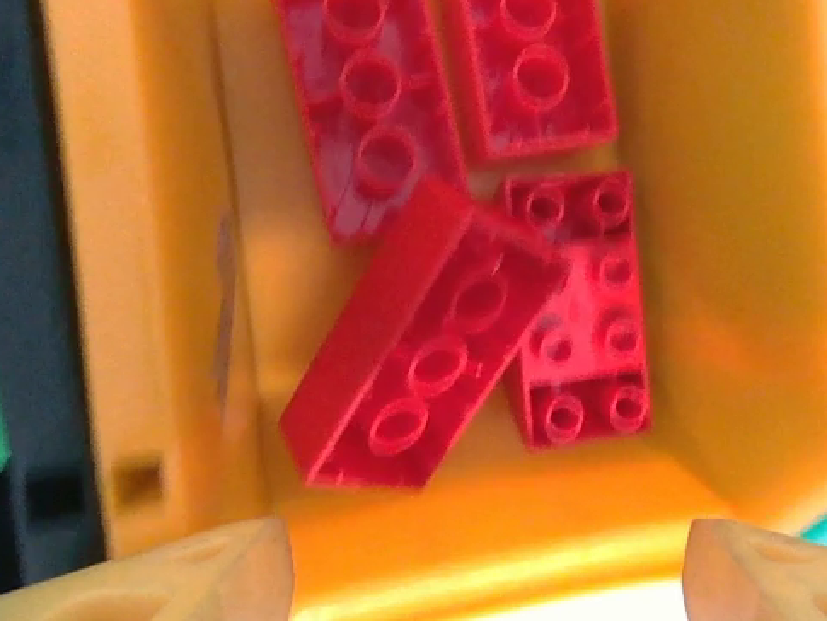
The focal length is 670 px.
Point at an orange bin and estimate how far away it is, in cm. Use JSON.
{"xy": [213, 282], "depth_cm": 11.6}
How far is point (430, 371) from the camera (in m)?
0.13
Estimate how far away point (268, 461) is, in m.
0.16
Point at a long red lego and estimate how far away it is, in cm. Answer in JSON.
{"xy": [456, 284], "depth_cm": 12.9}
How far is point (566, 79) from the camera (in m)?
0.15
